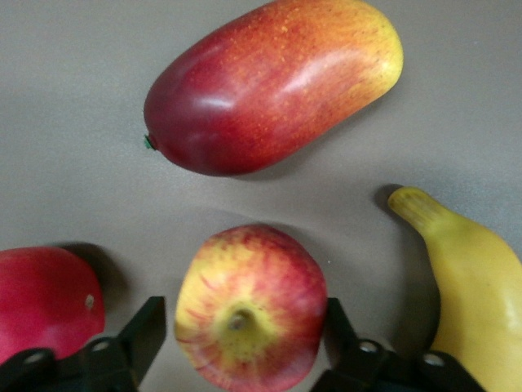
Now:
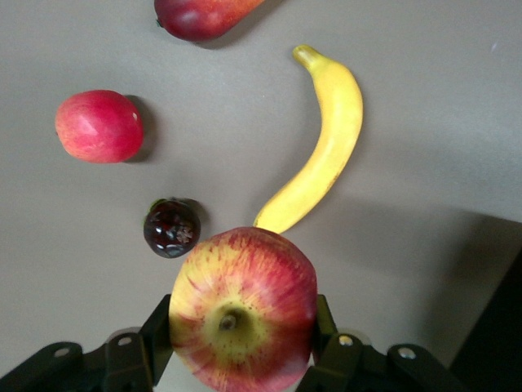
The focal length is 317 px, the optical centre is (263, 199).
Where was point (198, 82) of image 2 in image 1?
[211, 232]
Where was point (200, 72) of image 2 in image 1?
[215, 216]
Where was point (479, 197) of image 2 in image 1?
out of view
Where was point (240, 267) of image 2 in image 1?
moved
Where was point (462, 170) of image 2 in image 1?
out of view
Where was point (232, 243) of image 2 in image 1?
moved
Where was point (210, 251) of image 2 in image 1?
moved
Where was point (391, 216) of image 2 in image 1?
out of view
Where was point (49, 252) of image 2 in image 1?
out of view
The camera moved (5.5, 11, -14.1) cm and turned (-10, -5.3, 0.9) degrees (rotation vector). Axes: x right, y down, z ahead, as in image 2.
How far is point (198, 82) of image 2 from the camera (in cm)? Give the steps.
In image 1: (211, 232)
Lens distortion: small
Corrected for the turn = (211, 232) rotated by (10, 5.3, -0.9) degrees = (241, 177)
Disparity in y = 177 - 82 = 95 px
Pixels from centre = 177 - 199 = -22 px
Depth = (focal length * move down - pixels from centre * move ahead) / disparity = (317 * 11 - (-22) * (-14.1)) / 95 = (3487 - 310.2) / 95 = 3176.8 / 95 = 33.4 cm
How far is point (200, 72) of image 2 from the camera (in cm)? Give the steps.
In image 1: (215, 216)
Lens distortion: small
Corrected for the turn = (215, 216) rotated by (10, 5.3, -0.9) degrees = (244, 161)
Disparity in y = 161 - 72 = 89 px
Pixels from centre = 161 - 199 = -38 px
Depth = (focal length * move down - pixels from centre * move ahead) / disparity = (317 * 11 - (-38) * (-14.1)) / 89 = (3487 - 535.8) / 89 = 2951.2 / 89 = 33.2 cm
